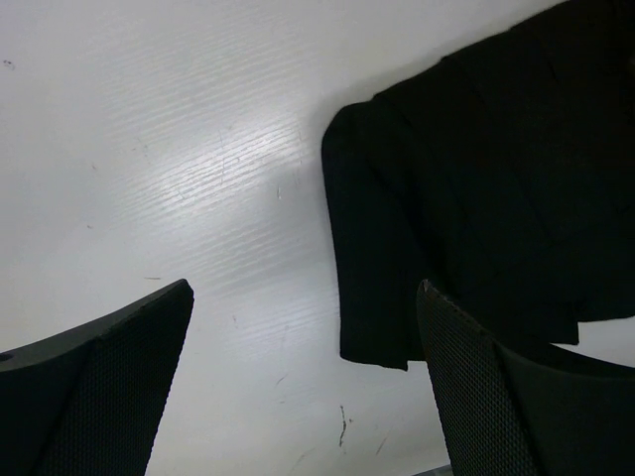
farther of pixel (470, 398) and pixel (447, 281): pixel (447, 281)
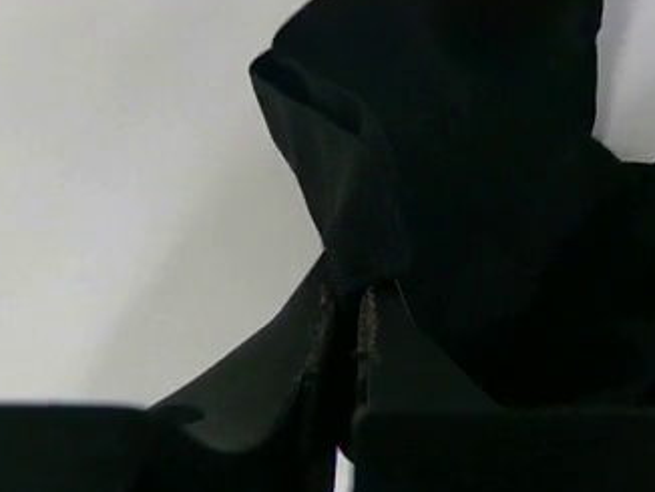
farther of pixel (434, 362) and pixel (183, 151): pixel (183, 151)
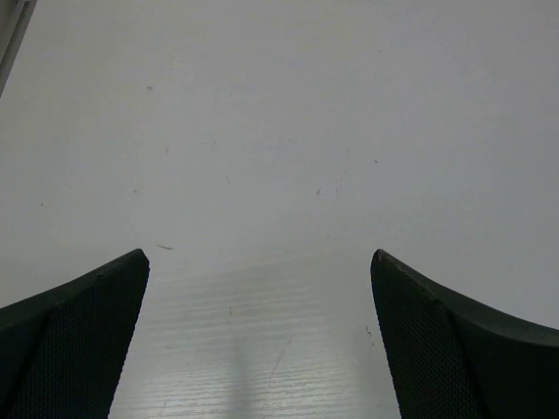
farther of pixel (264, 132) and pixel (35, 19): pixel (35, 19)
